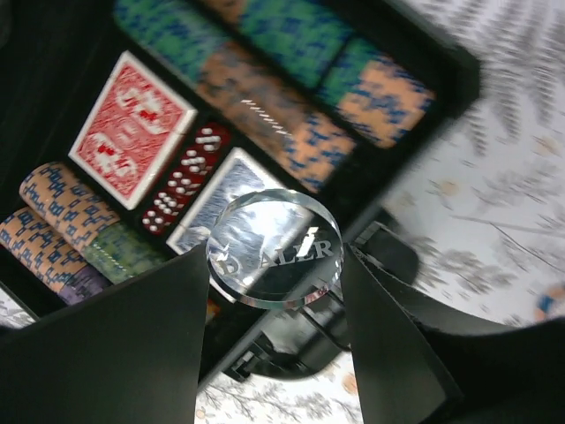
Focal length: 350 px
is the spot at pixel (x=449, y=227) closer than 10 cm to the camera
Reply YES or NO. NO
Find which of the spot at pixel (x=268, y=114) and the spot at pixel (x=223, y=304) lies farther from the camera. the spot at pixel (x=223, y=304)
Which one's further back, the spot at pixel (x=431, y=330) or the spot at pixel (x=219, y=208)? the spot at pixel (x=219, y=208)
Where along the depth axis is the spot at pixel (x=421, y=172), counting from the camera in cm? about 22 cm
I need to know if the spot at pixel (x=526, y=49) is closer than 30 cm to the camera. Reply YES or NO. YES
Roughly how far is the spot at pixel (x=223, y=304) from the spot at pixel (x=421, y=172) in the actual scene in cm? about 16 cm
